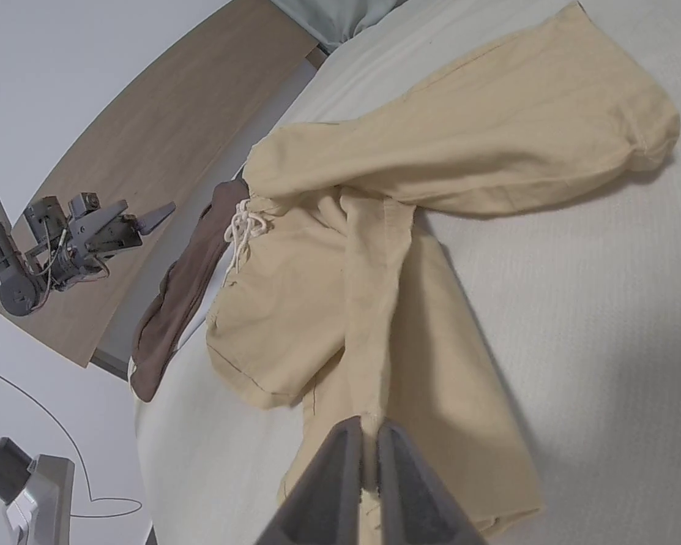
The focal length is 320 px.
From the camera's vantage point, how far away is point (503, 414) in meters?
0.101

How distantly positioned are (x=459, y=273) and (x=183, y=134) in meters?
1.057

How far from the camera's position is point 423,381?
12.3 centimetres

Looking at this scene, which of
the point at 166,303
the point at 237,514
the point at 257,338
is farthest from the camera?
the point at 166,303

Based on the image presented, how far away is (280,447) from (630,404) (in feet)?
0.644

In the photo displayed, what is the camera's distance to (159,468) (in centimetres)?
32.3

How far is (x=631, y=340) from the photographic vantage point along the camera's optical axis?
8.5 centimetres

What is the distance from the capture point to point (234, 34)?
1.004 m

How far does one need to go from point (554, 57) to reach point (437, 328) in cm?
20.9

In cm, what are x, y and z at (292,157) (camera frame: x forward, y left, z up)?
(35.3, 5.7, 13.2)

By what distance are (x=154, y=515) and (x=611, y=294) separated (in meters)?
0.447

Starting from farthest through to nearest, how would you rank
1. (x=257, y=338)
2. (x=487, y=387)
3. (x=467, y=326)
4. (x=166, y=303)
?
(x=166, y=303) → (x=257, y=338) → (x=467, y=326) → (x=487, y=387)

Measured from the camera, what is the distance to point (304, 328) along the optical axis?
0.227 metres

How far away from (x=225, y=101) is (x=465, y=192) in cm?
111.2

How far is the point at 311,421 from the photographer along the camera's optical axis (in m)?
0.188

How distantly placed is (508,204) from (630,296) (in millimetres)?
77

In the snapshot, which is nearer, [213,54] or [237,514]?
[237,514]

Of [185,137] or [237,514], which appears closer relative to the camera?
[237,514]

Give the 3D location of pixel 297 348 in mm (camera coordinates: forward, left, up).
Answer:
(214, 30, -52)

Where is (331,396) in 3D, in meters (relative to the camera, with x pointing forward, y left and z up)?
(0.183, 0.006, -0.074)

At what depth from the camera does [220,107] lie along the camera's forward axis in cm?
99.3

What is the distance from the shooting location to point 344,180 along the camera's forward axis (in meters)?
0.213
